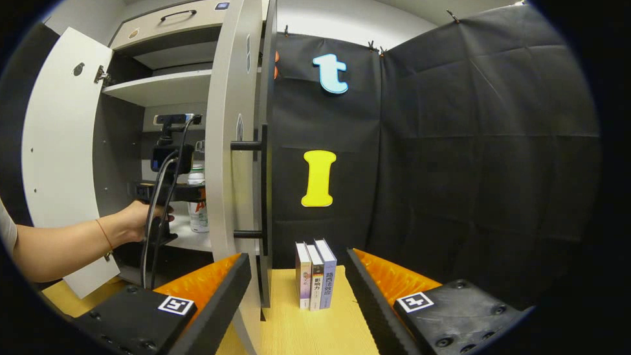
| camera-to-point (358, 84) distance | 103.1 cm |
| est. distance point (315, 300) to point (427, 192) | 65.0 cm |
| Euclidean point (310, 174)–point (358, 84) | 62.6 cm |
| point (169, 254) range from camera | 55.8 cm |
| depth at point (408, 78) | 90.3 cm |
